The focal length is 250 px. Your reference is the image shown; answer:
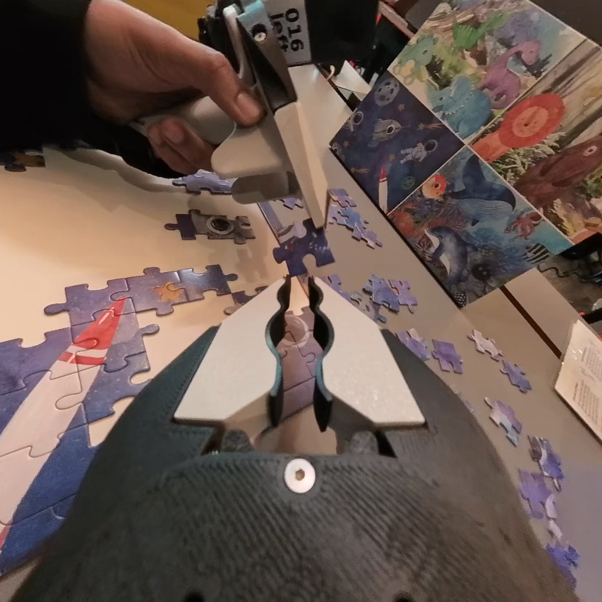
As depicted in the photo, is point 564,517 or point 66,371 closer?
point 66,371

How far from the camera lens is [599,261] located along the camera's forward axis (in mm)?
3045

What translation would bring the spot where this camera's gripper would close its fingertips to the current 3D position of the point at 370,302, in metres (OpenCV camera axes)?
(0.068, 0.015, 0.094)

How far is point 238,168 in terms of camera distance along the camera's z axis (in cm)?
14.7

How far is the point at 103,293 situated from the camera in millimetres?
157

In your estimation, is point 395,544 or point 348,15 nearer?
point 395,544

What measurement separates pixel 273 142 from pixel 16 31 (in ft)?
0.483

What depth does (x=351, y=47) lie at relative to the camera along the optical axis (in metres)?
0.189

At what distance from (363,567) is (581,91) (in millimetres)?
394

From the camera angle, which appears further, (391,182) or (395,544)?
(391,182)

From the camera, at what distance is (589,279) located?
9.010ft

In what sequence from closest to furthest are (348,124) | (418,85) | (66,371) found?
(66,371) → (418,85) → (348,124)

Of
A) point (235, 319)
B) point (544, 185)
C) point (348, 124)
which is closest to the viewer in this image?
point (235, 319)

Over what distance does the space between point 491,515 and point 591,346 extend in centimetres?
52.2

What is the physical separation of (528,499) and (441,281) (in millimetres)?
212

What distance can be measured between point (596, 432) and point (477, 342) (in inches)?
6.20

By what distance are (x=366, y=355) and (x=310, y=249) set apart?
0.083 m

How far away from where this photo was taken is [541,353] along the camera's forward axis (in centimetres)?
32.2

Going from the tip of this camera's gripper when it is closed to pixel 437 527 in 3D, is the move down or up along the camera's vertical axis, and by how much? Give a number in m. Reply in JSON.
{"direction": "down", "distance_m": 0.053}

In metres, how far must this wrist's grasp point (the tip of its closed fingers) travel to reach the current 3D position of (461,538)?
0.126

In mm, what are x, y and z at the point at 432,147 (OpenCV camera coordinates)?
(159, -185, 305)

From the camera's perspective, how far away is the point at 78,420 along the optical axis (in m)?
0.123

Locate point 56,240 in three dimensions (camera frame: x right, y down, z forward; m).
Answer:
(-0.157, -0.039, 0.162)

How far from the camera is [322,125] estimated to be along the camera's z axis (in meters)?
0.418

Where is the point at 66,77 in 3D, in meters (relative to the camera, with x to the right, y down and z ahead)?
(-0.143, -0.136, 0.154)

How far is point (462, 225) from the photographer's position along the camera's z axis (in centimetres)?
29.3

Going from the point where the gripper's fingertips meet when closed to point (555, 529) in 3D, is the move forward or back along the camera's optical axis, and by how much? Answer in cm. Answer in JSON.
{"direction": "forward", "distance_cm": 4.3}
